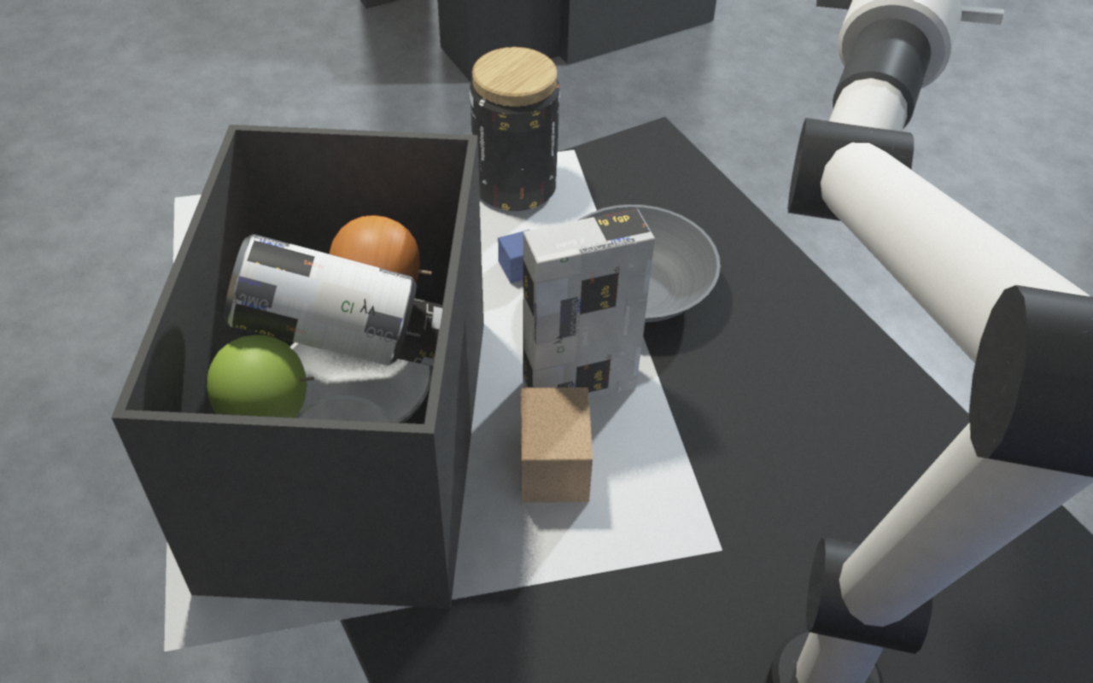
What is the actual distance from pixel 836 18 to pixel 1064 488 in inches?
99.98

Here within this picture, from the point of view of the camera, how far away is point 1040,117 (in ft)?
8.030

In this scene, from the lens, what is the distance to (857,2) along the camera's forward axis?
75.9 cm

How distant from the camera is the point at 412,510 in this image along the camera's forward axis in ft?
2.396

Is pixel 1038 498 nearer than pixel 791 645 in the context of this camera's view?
Yes

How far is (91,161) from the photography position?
228.1cm

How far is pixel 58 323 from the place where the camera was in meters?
1.969

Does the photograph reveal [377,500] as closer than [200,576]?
Yes

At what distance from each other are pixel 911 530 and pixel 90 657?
53.81 inches

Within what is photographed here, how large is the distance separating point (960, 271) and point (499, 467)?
0.542 m

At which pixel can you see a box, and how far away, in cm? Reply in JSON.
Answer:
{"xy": [586, 302], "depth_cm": 87.4}

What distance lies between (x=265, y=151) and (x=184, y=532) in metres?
0.313

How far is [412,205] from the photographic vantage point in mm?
917

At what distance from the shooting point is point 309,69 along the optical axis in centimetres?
252.2

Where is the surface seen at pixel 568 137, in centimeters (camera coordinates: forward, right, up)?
(236.6, 4.8, 44.4)

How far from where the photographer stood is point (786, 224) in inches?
86.06

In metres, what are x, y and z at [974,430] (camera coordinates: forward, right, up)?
(0.378, 0.149, -0.031)

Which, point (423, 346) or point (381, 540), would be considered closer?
point (381, 540)
